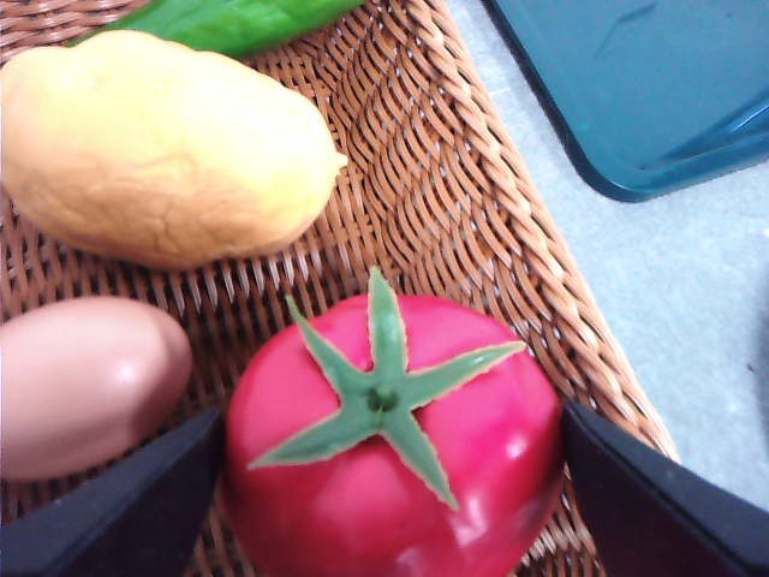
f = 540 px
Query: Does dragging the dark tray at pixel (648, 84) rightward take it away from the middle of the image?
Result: yes
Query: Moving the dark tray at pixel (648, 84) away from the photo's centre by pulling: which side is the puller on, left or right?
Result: right
